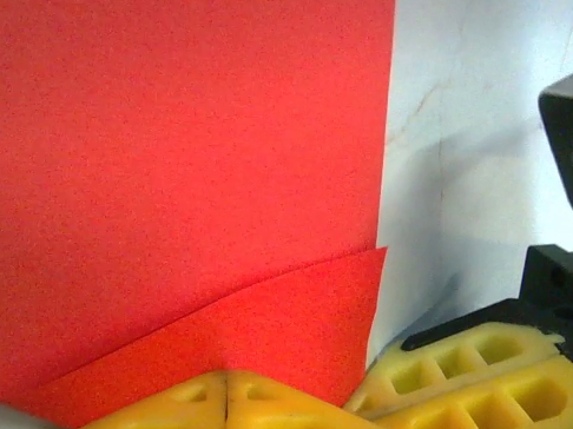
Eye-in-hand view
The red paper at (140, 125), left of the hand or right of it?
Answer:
left
